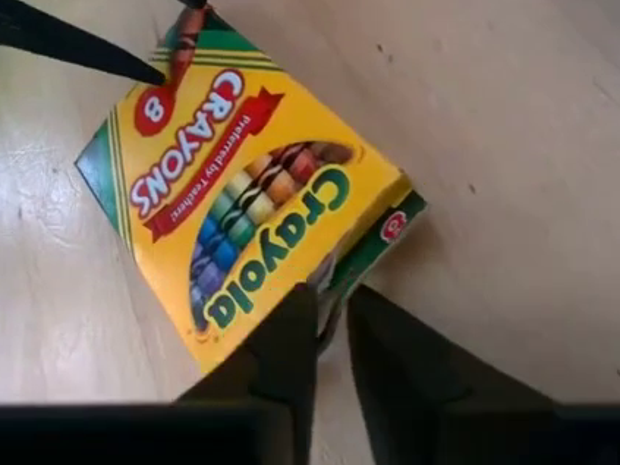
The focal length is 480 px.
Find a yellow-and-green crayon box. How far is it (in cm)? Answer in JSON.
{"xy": [257, 203], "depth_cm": 11.7}
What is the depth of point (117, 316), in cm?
15.4
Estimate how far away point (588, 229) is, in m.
0.095
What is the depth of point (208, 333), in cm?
11.9
